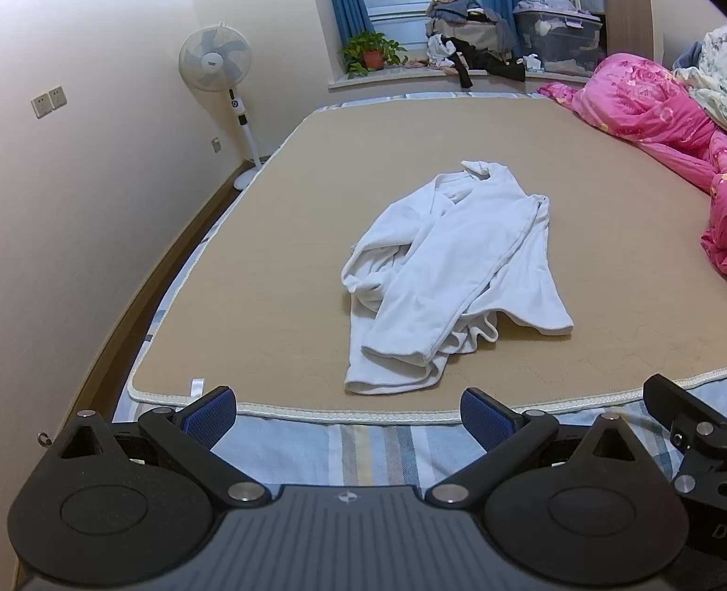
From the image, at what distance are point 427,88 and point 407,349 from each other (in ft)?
6.972

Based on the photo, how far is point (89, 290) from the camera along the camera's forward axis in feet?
3.781

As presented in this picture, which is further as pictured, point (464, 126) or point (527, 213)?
point (464, 126)

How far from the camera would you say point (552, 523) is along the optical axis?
4.5cm

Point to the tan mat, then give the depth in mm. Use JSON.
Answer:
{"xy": [266, 256], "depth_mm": 658}

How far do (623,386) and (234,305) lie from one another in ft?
1.982

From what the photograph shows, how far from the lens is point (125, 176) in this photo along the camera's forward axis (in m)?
1.328

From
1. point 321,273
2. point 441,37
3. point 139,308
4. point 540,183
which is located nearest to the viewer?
point 321,273

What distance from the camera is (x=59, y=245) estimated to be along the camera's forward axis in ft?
3.237

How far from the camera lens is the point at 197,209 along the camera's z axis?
189.9cm

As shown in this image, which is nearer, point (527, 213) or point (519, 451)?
point (519, 451)

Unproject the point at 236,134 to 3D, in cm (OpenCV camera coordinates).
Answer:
(-87.8, -113.5, 213.4)

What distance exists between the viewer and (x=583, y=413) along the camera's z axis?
1.077ft

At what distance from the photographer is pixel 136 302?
1413mm

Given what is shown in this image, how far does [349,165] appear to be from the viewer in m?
0.935

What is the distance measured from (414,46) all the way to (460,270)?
8.130ft

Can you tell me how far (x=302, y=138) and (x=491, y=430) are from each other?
4.356 feet

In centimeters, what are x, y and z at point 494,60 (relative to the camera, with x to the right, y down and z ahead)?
(86.1, -152.6, 175.7)
